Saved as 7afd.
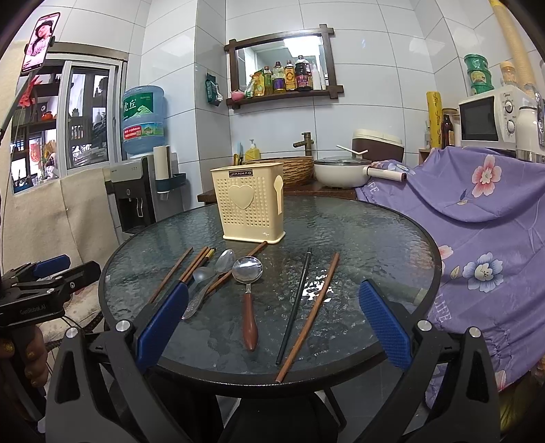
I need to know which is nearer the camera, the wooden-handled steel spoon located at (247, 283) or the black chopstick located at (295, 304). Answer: black chopstick
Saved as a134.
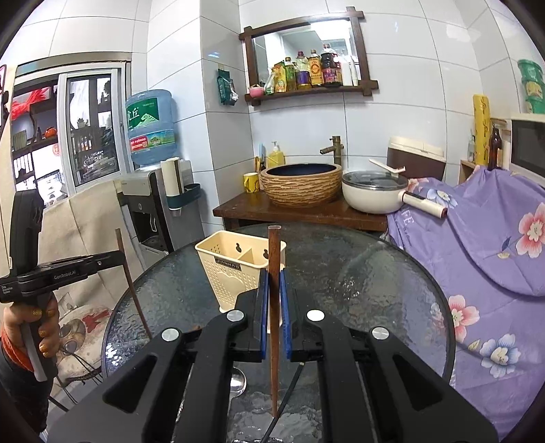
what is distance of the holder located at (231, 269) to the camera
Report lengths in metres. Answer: 0.308
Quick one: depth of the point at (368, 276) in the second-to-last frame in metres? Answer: 0.284
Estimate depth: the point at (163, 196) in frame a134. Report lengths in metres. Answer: 0.907
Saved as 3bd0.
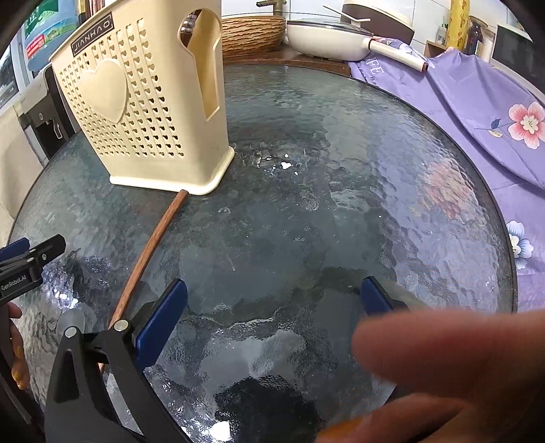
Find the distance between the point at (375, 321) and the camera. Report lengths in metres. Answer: 0.084
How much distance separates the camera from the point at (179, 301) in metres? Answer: 0.097
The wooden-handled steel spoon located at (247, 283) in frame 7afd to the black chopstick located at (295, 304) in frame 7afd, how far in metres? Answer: 0.081
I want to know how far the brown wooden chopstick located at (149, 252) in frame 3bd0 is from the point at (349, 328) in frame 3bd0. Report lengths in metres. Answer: 0.134
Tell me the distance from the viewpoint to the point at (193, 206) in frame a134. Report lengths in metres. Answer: 1.110
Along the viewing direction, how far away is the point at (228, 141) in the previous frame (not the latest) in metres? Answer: 1.082
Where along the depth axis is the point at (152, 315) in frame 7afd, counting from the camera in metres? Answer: 0.074
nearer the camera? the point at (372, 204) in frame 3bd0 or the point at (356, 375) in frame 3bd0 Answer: point at (356, 375) in frame 3bd0
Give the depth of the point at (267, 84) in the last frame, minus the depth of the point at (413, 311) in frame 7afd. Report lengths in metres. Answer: 0.125
